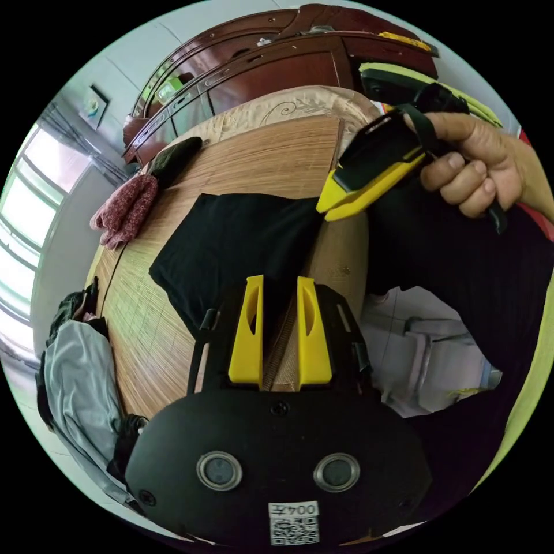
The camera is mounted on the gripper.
Q: Give me the direct distance from pixel <311, 272> to pixel <291, 343>. Measure in millimetres. Roughly is fine. Answer in JSON.
A: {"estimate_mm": 89}
Q: What margin of depth does pixel <407, 309> have over pixel <311, 272>, in millimetres? Roughly is fine. Answer in JSON.
A: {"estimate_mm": 406}
Q: Which is more close to camera, pixel <291, 343> or pixel <168, 386>? Answer in JSON.
A: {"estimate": "pixel <291, 343>"}
Q: I'd like the distance from the camera to pixel <172, 289>. Measure in millimetres. Roughly is fine. Answer in JSON.
A: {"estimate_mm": 239}
